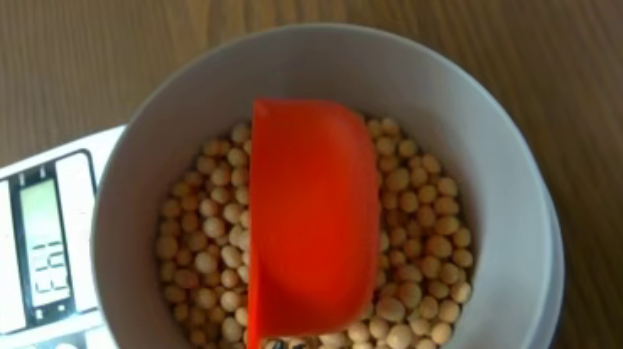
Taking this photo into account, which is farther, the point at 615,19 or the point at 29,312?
the point at 615,19

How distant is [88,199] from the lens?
21.4 centimetres

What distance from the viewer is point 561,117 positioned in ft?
0.786

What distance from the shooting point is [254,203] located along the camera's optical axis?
12.1cm

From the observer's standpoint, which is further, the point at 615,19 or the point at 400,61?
the point at 615,19

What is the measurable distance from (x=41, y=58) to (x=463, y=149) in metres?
0.208

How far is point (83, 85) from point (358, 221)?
0.607ft

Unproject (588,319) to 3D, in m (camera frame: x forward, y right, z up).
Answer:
(0.213, 0.102, -0.055)

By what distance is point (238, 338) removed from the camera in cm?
16.8

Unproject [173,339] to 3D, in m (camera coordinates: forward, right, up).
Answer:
(0.162, -0.043, -0.051)

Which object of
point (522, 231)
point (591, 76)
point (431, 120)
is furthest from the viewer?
point (591, 76)

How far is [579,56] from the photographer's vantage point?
0.248 meters

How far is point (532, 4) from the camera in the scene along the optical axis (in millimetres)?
257

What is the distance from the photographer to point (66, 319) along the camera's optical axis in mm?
202

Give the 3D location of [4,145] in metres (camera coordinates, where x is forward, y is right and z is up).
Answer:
(0.248, -0.147, 0.014)

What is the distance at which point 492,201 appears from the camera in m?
0.161

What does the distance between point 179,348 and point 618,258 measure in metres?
0.168

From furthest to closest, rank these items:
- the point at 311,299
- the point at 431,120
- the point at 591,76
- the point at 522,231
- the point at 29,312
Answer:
the point at 591,76, the point at 29,312, the point at 431,120, the point at 522,231, the point at 311,299

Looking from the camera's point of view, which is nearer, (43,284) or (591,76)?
(43,284)

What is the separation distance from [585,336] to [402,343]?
0.287 ft

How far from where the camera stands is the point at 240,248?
0.175m

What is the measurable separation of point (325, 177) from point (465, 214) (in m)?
0.067

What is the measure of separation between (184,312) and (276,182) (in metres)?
0.069
